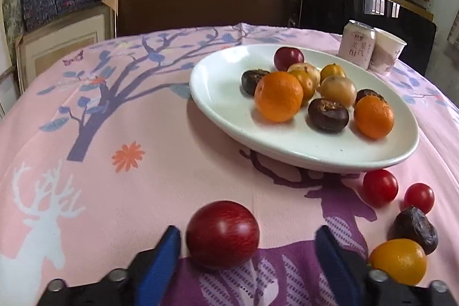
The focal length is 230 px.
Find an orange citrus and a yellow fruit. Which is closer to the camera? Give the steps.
Orange citrus: at (278, 94), depth ≈ 18.6 cm
Yellow fruit: at (401, 258), depth ≈ 10.7 cm
Compare the depths: 10.7 < 18.6
Closer to the camera: yellow fruit
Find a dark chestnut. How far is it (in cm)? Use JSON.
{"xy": [328, 116], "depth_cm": 19.9}
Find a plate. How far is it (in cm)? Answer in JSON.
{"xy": [218, 67], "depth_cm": 25.7}
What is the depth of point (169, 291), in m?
0.115
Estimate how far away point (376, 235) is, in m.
0.149
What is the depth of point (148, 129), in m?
0.204
